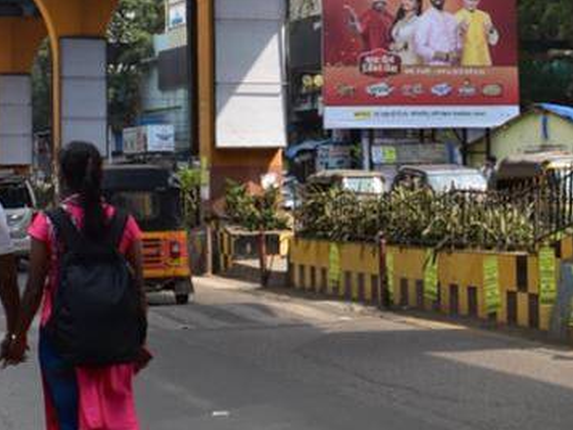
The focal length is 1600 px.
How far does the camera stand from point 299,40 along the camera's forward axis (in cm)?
5581

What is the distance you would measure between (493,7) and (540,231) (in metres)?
22.8

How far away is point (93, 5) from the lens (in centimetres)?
4654

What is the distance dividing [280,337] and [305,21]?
39871 mm

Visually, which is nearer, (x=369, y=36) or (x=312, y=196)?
(x=312, y=196)

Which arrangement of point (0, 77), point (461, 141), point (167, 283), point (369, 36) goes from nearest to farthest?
point (167, 283)
point (369, 36)
point (461, 141)
point (0, 77)

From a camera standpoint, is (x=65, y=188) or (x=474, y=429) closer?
(x=65, y=188)

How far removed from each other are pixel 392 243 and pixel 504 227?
3.35 metres

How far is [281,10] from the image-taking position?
31340 mm

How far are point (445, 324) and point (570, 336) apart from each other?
9.30 feet

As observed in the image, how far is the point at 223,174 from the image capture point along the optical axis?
3116 centimetres

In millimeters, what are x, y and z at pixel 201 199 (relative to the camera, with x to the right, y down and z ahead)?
(-1649, -301, 31417)

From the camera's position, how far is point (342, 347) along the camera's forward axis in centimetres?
1463

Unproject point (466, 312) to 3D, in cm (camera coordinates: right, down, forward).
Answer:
(198, 107, 1761)

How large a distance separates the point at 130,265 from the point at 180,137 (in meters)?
66.8

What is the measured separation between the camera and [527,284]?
15662 millimetres

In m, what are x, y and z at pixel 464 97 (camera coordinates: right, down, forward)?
(4.30, -2.84, 38.36)

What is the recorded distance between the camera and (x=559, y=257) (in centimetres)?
1506

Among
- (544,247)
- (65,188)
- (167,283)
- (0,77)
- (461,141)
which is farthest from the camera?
(0,77)

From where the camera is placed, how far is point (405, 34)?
124 ft

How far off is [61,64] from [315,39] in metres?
10.7

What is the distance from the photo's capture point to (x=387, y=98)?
37.7 m
